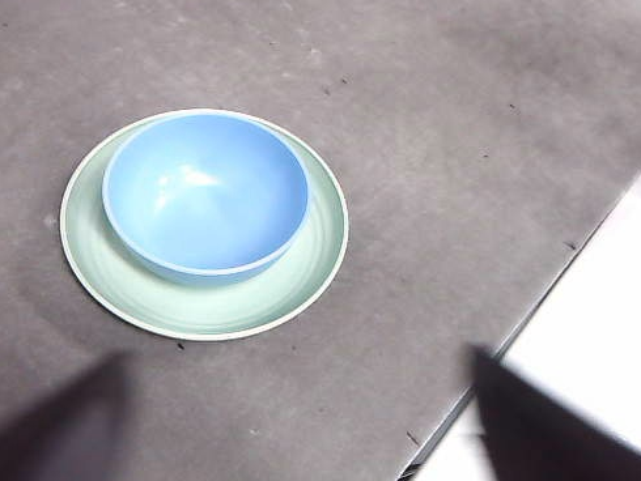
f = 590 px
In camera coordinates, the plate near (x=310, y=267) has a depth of 42.6 centimetres.
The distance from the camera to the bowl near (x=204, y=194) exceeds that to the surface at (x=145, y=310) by 6.1 centimetres.
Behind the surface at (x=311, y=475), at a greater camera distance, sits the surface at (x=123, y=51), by 17.1 centimetres.
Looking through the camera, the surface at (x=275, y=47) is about 56.7 centimetres away.
